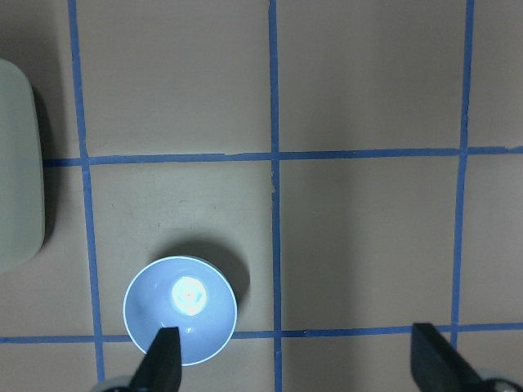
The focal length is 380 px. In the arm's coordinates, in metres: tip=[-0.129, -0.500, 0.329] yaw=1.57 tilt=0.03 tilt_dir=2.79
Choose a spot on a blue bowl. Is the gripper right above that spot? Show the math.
Blue bowl: pixel (179, 310)
Where the gripper would land: (271, 221)
Gap right in the image ≈ -0.120 m
Gap up in the image ≈ -0.116 m
Image right, in the arm's axes = (cos(yaw), sin(yaw)) = (cos(1.57), sin(1.57)) = (0.001, 1.000)
Image up, in the arm's axes = (-sin(yaw), cos(yaw)) = (-1.000, 0.001)
Move = gap right · image right + gap up · image up = -0.120 · (0.001, 1.000) + (-0.116) · (-1.000, 0.001) = (0.116, -0.120) m
Target = tip + move = (-0.129, -0.500) + (0.116, -0.120) = (-0.013, -0.620) m
Distance to move = √(0.116² + (-0.120)²) = 0.167 m
Lined up (within 0.02 m)? 0.167 ≥ 0.02, so no
